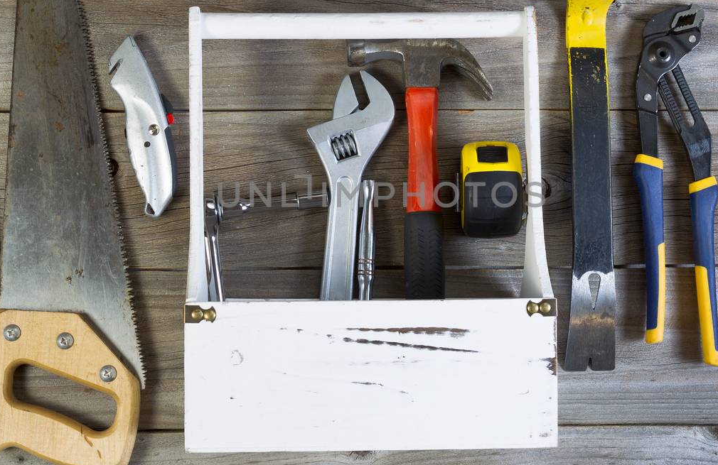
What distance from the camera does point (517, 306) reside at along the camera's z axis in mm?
710

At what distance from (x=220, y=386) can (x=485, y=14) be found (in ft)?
1.61

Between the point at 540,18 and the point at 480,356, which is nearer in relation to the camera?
the point at 480,356

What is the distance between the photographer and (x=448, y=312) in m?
0.71

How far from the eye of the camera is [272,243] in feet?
2.88

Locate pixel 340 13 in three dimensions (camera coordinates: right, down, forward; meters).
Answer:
(-0.02, -0.24, 0.75)

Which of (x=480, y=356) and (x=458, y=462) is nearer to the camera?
(x=480, y=356)

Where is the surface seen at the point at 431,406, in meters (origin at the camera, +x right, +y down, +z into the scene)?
(0.08, 0.18, 0.72)

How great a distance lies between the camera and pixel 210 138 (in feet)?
2.87

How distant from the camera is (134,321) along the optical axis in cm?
87

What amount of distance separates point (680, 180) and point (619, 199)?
84 millimetres

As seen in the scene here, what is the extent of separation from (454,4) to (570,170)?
0.26m

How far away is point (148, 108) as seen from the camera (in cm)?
84

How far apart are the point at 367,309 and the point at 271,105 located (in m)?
0.32

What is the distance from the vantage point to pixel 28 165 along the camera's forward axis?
33.8 inches

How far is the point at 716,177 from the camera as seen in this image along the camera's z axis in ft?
2.86

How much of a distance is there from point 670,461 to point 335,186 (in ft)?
1.82

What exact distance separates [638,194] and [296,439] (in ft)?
1.68

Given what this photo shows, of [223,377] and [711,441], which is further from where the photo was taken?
[711,441]

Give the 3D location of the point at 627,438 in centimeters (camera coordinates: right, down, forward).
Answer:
(34, 26, 89)

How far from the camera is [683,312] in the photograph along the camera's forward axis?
34.4 inches
